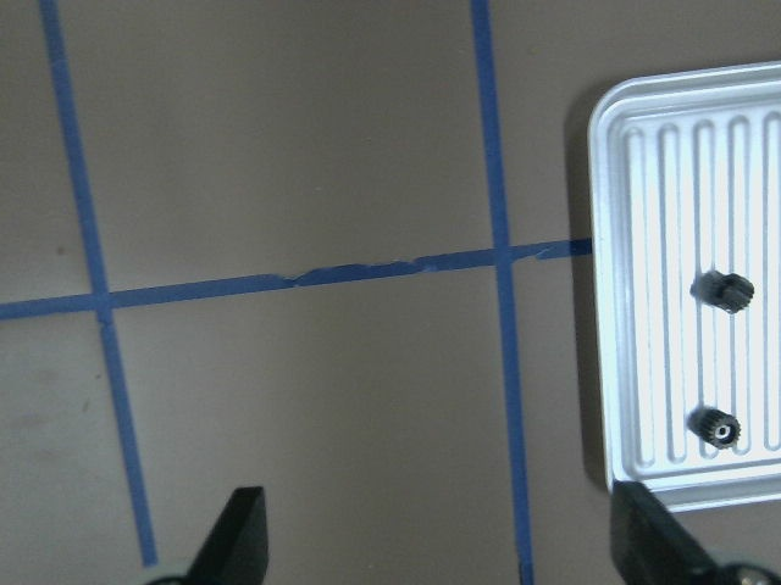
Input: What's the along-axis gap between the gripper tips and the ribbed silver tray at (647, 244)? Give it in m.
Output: 0.184
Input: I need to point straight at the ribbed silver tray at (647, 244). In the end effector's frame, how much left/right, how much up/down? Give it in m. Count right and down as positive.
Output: (0.138, -0.066)
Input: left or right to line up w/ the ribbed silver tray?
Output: right
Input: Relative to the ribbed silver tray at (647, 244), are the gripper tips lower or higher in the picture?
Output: lower
